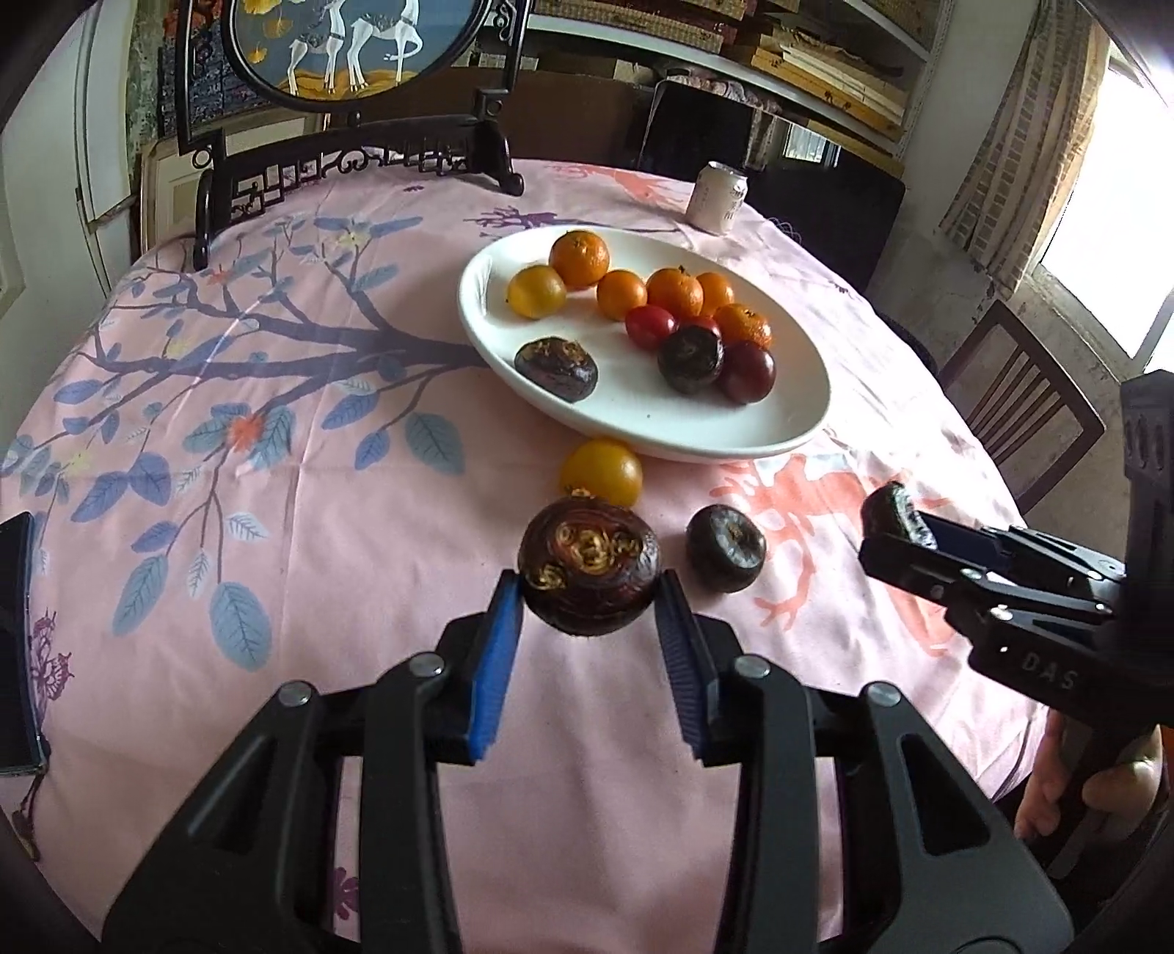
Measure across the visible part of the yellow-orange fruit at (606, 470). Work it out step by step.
Actual size ≈ 3.5 cm
Opposite edges: (564, 461), (643, 479)
Size in the image = √((643 − 564)² + (479 − 461)²) = 81 px
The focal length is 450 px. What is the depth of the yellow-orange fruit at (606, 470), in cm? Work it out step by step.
Distance = focal length × actual size ÷ size in the image = 450 × 3.5 ÷ 81 = 19.4 cm
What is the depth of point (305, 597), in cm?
15.2
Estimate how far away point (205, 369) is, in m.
0.214
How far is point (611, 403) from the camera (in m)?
0.249
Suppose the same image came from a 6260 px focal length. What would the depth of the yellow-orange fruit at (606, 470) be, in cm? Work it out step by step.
Distance = focal length × actual size ÷ size in the image = 6260 × 3.5 ÷ 81 = 270.5 cm
